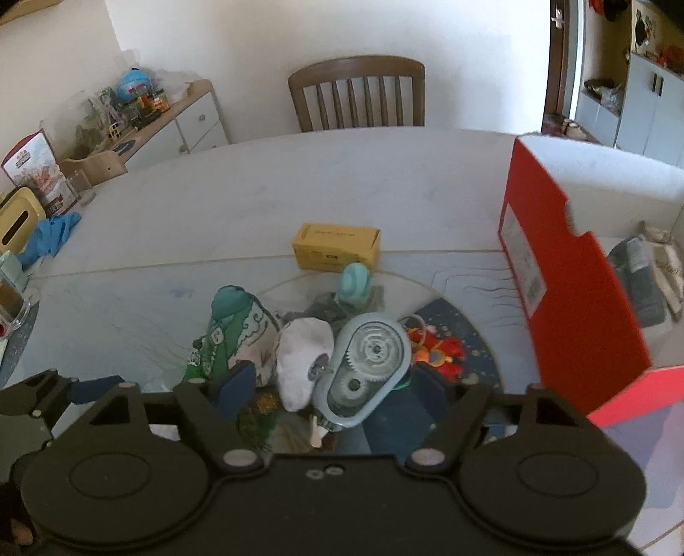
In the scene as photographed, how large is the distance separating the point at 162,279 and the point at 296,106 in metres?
0.882

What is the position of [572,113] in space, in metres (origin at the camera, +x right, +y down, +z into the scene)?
(2.166, -1.614, 1.944)

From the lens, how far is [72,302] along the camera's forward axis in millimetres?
338

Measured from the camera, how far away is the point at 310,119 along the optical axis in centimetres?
101.2

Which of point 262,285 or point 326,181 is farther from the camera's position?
point 326,181

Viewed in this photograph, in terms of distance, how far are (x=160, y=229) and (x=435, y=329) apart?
1.253 ft

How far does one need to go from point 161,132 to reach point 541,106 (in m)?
1.371

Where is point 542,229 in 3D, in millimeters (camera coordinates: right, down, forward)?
(150, -45, 190)

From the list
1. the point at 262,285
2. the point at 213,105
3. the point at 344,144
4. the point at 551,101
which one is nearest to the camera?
the point at 262,285

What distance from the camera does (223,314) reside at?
202mm

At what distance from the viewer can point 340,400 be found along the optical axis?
0.192 metres

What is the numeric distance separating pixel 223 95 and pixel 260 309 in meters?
1.189

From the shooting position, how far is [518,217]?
23.2 centimetres

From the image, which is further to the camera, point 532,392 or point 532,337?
point 532,337

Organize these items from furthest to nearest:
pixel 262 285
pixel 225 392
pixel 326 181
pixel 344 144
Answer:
pixel 344 144 → pixel 326 181 → pixel 262 285 → pixel 225 392

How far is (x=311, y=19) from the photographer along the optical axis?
0.785 m

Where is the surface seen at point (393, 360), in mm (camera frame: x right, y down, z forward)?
(40, 47, 209)

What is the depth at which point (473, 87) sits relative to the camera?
0.923 meters

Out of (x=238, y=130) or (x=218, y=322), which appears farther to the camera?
(x=238, y=130)

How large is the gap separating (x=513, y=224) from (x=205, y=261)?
0.315m

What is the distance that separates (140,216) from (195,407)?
480 mm

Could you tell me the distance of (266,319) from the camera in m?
0.210

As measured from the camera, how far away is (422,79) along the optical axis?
2.779 ft
